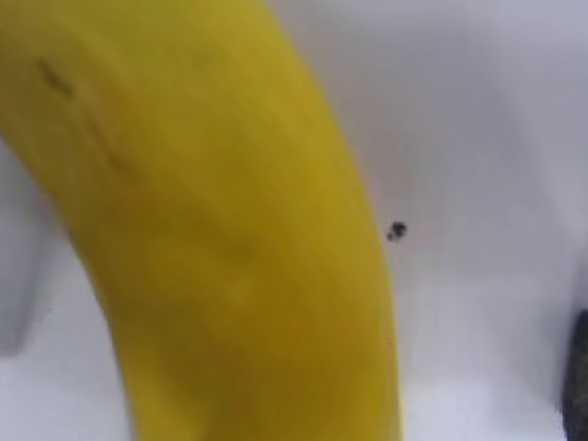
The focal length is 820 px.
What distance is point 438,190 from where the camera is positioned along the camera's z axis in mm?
129

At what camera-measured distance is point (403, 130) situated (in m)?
0.128

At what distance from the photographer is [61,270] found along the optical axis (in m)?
0.132

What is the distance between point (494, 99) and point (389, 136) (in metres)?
0.017

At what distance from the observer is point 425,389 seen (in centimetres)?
13.7

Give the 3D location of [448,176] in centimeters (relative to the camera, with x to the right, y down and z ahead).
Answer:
(2.4, -0.7, 13.0)

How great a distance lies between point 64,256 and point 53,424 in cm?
2.8

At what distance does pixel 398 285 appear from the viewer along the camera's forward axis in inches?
5.18

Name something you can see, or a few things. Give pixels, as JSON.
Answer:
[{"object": "banana", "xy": [195, 200]}]

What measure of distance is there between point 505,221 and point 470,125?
16mm

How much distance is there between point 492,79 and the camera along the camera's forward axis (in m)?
0.127

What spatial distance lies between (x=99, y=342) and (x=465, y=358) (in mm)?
59

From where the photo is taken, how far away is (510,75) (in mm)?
127

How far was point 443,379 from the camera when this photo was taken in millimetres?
137

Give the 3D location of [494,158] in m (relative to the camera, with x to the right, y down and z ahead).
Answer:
(0.032, -0.010, 0.130)
